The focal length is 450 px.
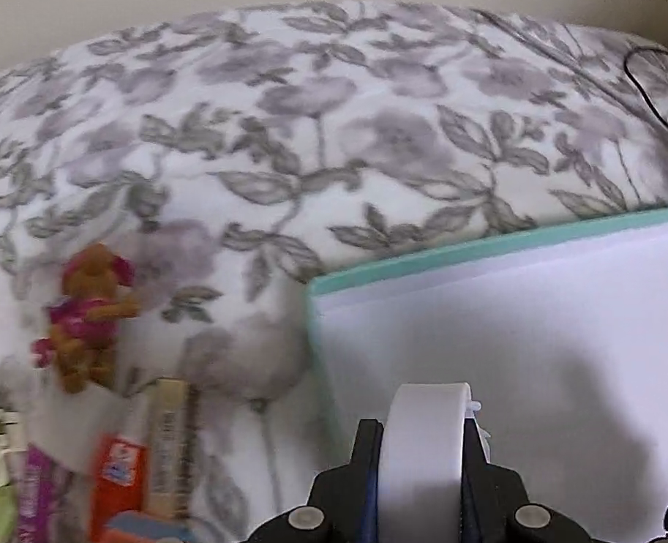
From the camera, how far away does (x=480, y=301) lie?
22.0cm

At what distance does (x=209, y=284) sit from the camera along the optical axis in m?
0.235

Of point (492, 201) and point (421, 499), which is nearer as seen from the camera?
point (421, 499)

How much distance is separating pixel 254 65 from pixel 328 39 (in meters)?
0.068

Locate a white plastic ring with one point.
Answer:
(421, 474)

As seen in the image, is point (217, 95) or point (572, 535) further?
point (217, 95)

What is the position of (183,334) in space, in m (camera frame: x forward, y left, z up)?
(0.221, 0.078, -0.031)

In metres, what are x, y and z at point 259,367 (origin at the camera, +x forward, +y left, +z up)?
(0.211, 0.037, -0.045)

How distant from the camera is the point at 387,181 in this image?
0.262 meters

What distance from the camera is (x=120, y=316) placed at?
0.194m

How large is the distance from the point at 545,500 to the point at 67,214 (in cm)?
32.6

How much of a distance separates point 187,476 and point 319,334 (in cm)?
9.3

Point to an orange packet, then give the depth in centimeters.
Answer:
(118, 474), 16.9 centimeters

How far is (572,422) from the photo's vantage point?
0.185 m

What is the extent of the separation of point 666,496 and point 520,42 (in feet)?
1.254

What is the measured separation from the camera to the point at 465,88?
1.017 feet

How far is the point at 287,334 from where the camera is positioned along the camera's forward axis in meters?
0.218

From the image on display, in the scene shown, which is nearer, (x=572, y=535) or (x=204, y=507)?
(x=572, y=535)

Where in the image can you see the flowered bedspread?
(268, 123)

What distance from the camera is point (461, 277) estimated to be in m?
0.226
